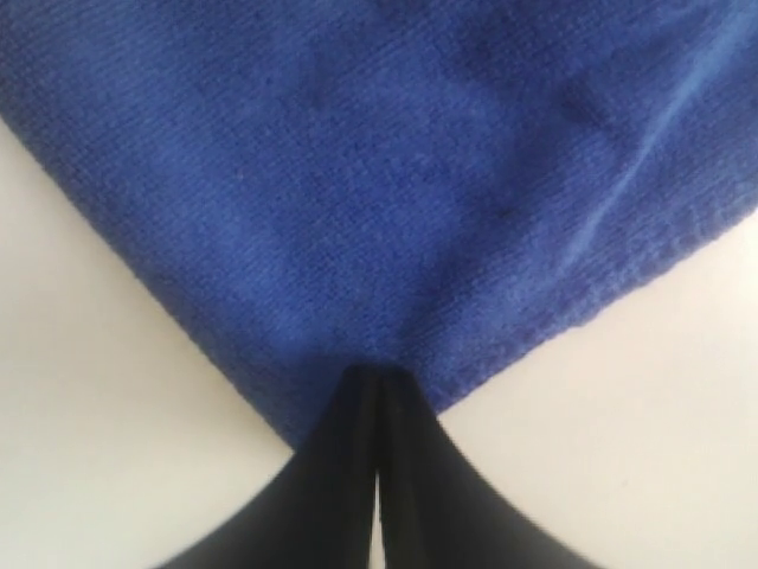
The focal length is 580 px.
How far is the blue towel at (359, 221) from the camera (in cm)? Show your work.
Physical size ≈ 12.0 cm
Edge pixels: (90, 221), (737, 221)
Apparent size = 737 - 90 = 647 px
Depth = focal length × physical size / apparent size = 580 × 12.0 / 647 = 10.8 cm
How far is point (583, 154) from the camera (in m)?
0.106
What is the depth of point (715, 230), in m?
0.112
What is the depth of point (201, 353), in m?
0.119
